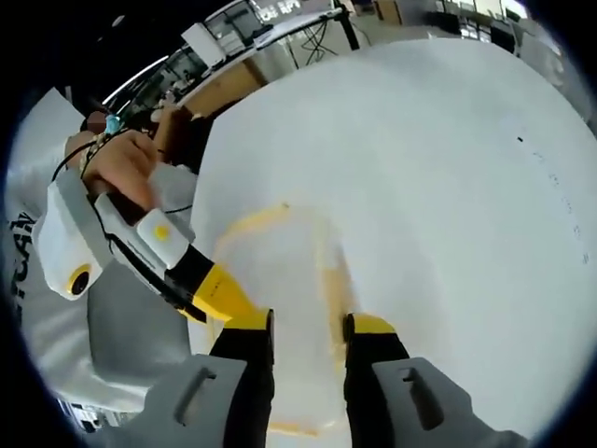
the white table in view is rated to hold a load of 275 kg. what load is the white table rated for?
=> 275 kg
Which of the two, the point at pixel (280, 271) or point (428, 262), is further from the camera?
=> the point at pixel (280, 271)
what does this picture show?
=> it's a wide-angle view past a gripper's yellow-tipped fingers to a white tabletop, with a person holding a white and yellow device on the left.
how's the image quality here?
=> a bit blurry, with dark fisheye corners
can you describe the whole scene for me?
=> a gripper with yellow-tipped black fingers hangs over a big white surface marked with a rough outline of yellowish tape. on the left, a person wearing a bracelet has a hand by a white, black and yellow device. behind them there's a room with desks, cables and other clutter.
